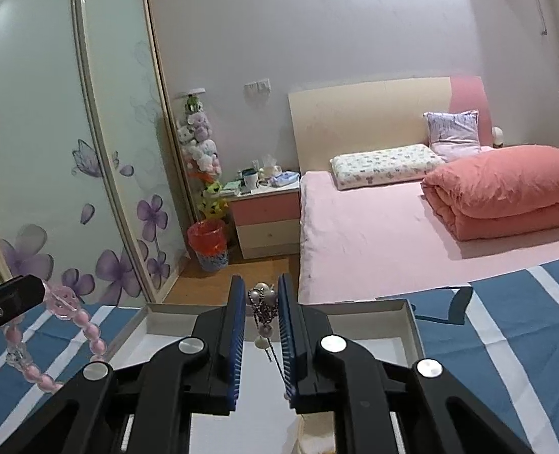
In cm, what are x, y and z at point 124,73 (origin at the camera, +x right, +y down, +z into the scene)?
(-93.3, -91.9, 155.5)

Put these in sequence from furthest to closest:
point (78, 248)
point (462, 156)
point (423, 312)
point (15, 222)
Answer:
point (462, 156), point (78, 248), point (15, 222), point (423, 312)

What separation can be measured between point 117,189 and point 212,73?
1.114m

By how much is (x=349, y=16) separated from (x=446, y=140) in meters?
1.076

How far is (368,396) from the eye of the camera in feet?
0.201

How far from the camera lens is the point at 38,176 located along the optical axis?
96.2cm

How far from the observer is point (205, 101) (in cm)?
208.3

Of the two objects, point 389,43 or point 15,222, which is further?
point 389,43

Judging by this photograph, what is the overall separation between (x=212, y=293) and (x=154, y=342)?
1.489 m

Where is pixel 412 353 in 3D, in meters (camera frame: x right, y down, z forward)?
(0.130, 0.124, 0.269)

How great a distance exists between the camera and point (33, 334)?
0.377 meters

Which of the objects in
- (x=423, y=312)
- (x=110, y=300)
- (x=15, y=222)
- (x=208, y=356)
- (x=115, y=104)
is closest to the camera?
(x=208, y=356)

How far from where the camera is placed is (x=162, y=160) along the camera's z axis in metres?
2.014

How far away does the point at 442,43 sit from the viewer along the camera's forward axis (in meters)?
1.753

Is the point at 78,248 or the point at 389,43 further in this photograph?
the point at 389,43

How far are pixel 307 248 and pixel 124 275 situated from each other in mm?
978

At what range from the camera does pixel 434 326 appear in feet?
1.005

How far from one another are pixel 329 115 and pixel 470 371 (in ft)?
6.462

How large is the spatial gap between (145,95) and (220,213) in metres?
0.976

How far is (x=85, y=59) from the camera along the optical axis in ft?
3.868

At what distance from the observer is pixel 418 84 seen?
184.6 centimetres

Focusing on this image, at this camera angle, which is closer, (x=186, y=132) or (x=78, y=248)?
(x=78, y=248)

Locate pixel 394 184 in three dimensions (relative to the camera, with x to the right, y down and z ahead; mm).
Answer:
(645, -228, 1662)
